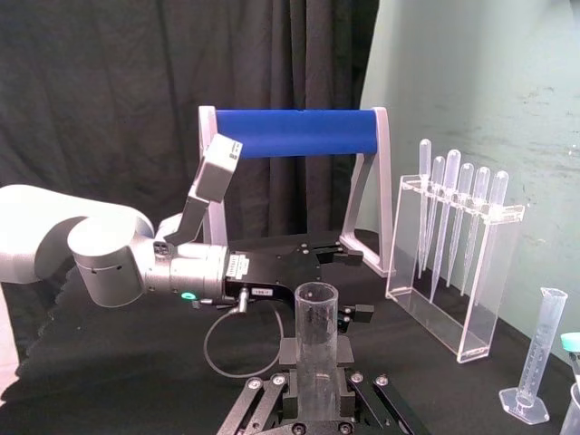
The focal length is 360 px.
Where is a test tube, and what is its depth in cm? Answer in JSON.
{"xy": [321, 387], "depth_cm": 14.3}
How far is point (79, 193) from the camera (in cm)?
116.0
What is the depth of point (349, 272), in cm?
64.3
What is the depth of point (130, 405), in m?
0.368
